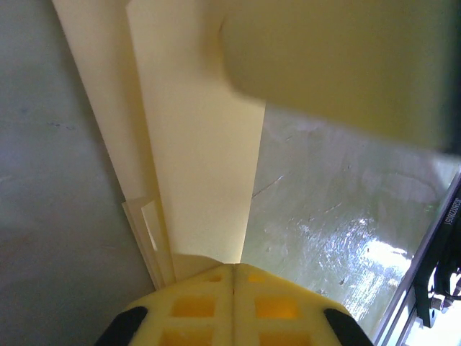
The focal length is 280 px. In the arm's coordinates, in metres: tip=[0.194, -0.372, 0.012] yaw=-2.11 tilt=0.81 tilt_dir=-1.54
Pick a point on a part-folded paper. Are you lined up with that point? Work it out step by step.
Part-folded paper: pixel (202, 144)
Where the gripper would land if lowered straight down: (232, 260)
Error right in the picture: about -0.013 m
Error up in the picture: about 0.039 m
Picture right, in the arm's axes = (cos(yaw), sin(yaw)) = (cos(-2.11), sin(-2.11)) = (-0.513, -0.858)
Picture up, in the arm's axes = (-sin(yaw), cos(yaw)) = (0.858, -0.513)
Move = error right * picture right + error up * picture up = -0.013 * (-0.513, -0.858) + 0.039 * (0.858, -0.513) = (0.040, -0.009) m
Goal = tip + move = (0.194, -0.372) + (0.040, -0.009) = (0.234, -0.381) m
Distance to move = sqrt(0.040^2 + (-0.009)^2) = 0.041 m
Lined up (within 0.02 m)? 0.041 >= 0.02, so no
